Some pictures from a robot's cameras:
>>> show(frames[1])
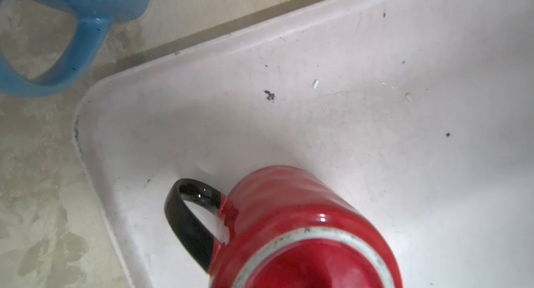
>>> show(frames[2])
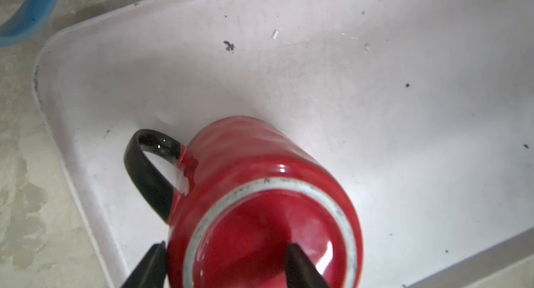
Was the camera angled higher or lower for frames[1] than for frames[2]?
Higher.
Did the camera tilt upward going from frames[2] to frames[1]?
Yes.
